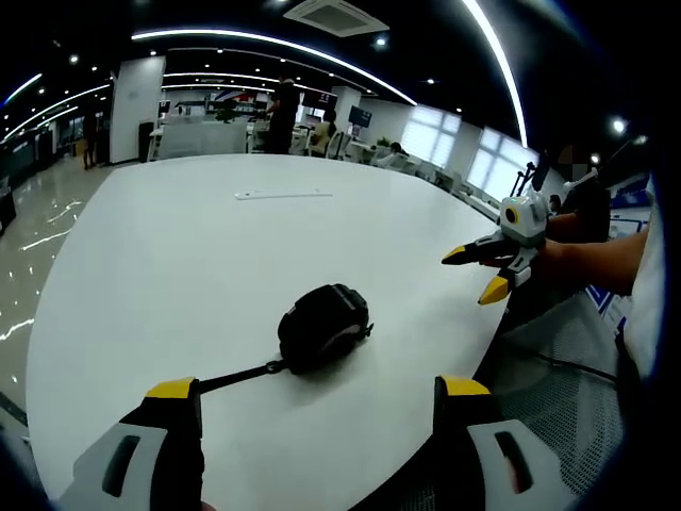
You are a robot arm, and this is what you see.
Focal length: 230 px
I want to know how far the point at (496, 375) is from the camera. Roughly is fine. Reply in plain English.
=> It's 246 millimetres away.
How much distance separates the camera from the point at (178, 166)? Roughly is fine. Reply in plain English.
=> Looks like 638 millimetres.
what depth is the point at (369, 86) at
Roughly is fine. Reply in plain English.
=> I'd estimate 4746 millimetres.
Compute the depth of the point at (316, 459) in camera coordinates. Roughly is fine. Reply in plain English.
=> The point at (316, 459) sits about 141 millimetres away.
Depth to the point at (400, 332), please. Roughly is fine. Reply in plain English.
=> About 286 millimetres.
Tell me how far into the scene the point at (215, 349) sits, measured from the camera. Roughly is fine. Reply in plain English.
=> That's 202 millimetres.
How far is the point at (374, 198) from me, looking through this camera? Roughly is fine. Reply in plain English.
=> Close to 766 millimetres.
